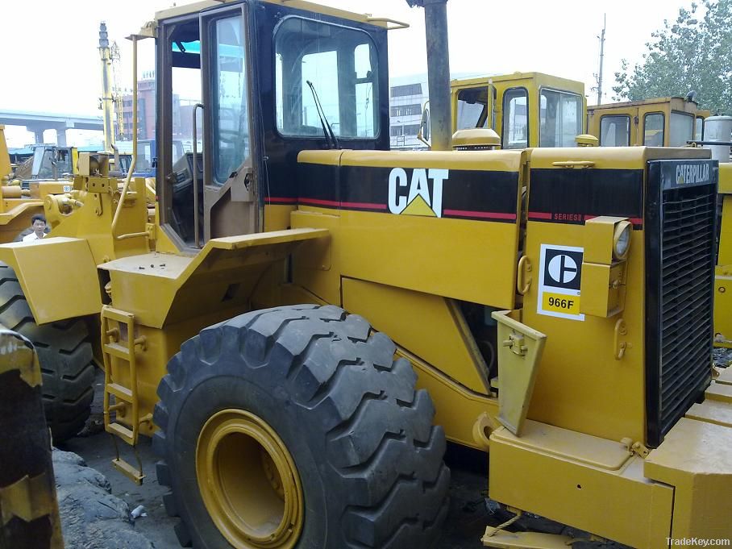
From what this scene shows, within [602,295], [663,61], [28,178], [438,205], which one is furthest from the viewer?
[663,61]

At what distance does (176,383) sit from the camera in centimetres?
339

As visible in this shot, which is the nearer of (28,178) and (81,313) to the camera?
(81,313)

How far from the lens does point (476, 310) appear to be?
3381 mm

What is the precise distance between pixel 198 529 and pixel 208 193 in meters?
1.81

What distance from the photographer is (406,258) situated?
342cm

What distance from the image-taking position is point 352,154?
361 cm

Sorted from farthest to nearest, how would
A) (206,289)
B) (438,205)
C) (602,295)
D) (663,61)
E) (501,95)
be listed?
(663,61)
(501,95)
(206,289)
(438,205)
(602,295)

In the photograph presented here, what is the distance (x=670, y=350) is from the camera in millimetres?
2877

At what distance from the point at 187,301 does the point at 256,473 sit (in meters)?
1.07

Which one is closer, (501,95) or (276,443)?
(276,443)

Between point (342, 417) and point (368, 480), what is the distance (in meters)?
0.27

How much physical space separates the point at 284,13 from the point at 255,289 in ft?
5.24

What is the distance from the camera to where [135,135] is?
4531mm

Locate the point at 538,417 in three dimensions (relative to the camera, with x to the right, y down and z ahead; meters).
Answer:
(0.76, 0.64, 3.05)

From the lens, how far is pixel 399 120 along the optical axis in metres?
5.89

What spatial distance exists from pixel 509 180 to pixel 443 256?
0.49 m

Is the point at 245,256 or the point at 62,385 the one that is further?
the point at 62,385

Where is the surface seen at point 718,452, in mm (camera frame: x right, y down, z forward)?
(1327, 671, 2594)

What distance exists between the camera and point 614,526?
102 inches

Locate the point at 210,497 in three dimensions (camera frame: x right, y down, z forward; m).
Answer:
(-0.76, 1.09, 3.36)

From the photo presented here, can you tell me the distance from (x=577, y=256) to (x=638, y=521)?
40.6 inches

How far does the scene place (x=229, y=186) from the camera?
12.6ft
